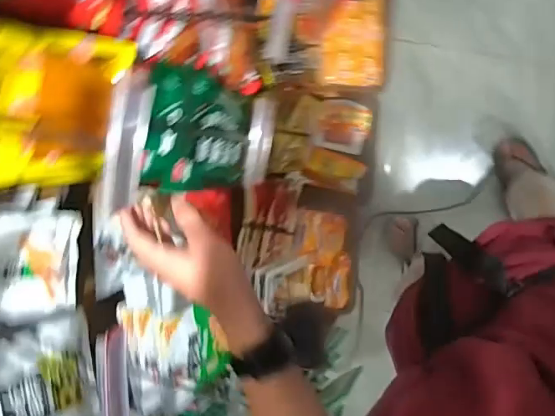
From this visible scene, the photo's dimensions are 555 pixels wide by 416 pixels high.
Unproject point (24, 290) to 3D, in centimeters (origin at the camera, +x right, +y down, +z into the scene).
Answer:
(-29.9, 10.1, 55.0)

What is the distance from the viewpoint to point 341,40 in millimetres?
1236

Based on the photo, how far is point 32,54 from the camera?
0.479 metres

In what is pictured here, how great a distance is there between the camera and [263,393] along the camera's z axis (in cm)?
46.4

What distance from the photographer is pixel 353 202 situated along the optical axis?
1301 millimetres

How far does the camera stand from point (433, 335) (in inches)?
21.27

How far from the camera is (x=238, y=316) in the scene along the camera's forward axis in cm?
46.7

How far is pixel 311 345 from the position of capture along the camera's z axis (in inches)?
19.87

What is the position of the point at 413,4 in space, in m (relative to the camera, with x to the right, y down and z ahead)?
(0.381, -0.582, 1.357)

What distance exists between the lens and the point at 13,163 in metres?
0.490

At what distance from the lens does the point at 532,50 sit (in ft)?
4.210
